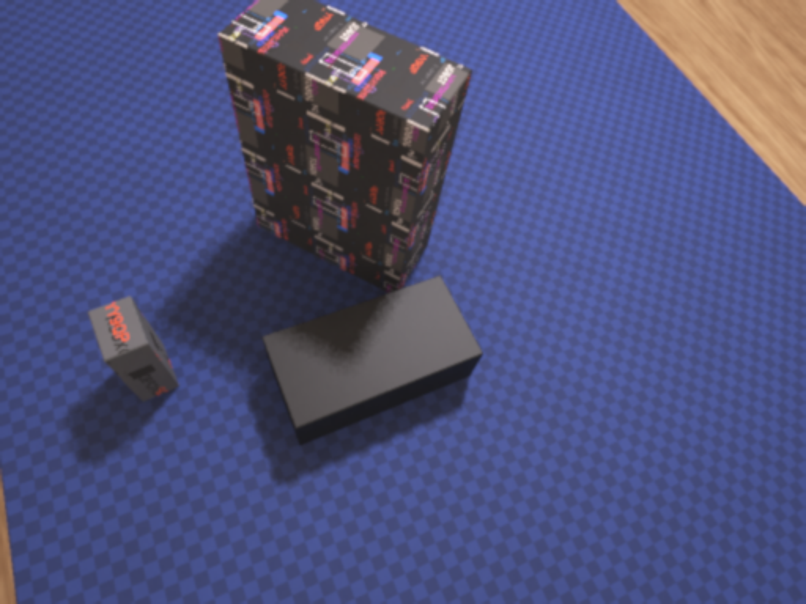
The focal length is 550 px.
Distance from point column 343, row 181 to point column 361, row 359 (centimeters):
13 cm
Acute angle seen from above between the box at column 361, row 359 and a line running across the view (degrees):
24°
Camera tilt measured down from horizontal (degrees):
61°
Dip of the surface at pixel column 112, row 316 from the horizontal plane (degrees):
0°
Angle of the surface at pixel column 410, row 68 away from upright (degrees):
90°
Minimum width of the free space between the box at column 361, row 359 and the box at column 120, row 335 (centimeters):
7 cm
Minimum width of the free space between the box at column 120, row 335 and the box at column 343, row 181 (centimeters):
13 cm
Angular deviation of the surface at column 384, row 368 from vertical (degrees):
90°
